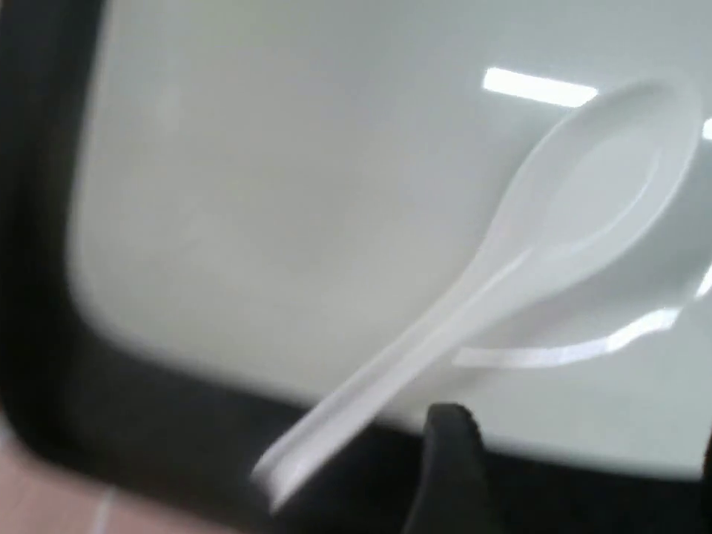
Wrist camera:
Q1. How much distance separates the camera from the spoon at 511,259?
A1. approx. 0.224 metres

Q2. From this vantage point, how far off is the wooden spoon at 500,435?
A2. not in frame

